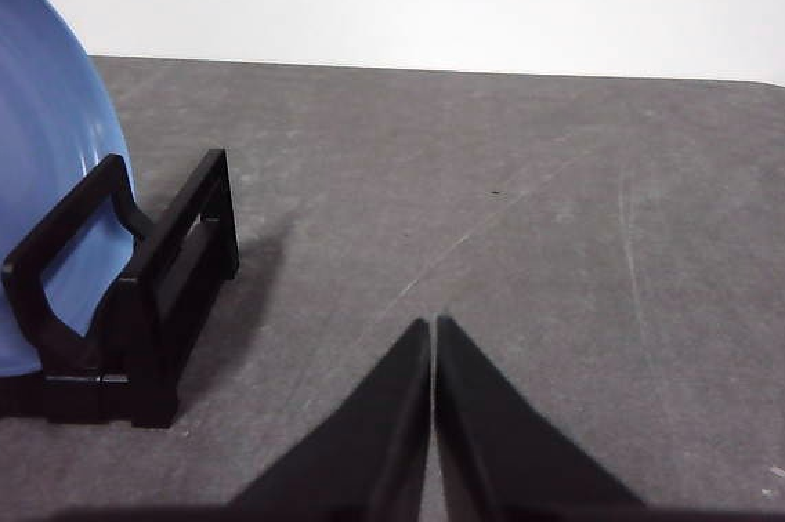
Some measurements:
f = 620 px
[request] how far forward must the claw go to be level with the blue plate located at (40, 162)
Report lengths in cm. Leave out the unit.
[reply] 20.7
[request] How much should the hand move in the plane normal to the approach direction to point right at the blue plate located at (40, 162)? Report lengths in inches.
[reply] 8.0 left, 1.3 down
